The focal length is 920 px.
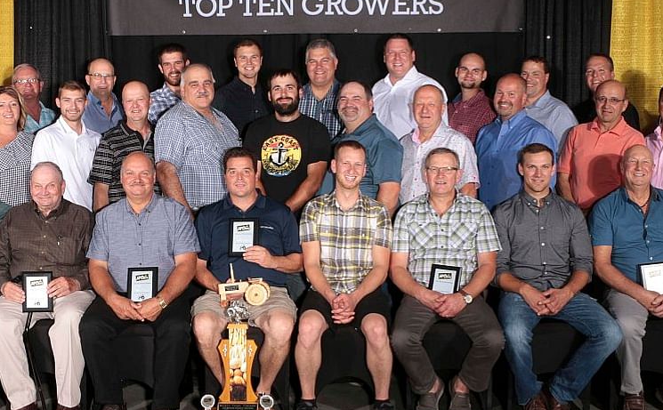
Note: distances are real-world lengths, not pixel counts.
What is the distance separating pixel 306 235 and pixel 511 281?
3.05ft

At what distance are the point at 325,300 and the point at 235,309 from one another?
0.44 m

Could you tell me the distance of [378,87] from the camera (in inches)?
206

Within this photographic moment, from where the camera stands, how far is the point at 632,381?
13.3ft

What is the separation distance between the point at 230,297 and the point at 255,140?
93 cm

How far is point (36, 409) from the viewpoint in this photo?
3912mm

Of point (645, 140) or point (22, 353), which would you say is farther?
point (645, 140)

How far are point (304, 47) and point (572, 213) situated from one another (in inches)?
81.9

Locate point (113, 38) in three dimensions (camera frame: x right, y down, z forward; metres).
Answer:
(-1.32, -1.01, 5.52)

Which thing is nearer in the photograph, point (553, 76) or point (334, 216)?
point (334, 216)

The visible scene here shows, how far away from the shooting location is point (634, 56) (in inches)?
217

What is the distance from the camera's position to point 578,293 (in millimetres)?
4171

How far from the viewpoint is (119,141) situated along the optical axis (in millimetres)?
4529

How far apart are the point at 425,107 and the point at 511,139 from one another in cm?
54

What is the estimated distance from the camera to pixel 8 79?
5.57 m

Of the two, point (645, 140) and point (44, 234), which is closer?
point (44, 234)

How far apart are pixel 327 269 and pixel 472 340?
70cm

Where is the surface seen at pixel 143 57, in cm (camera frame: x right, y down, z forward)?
(-114, -90, 555)

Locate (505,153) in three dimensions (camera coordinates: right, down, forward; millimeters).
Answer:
(881, -262, 4709)

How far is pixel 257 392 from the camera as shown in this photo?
392 centimetres

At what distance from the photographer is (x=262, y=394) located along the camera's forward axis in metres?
3.83
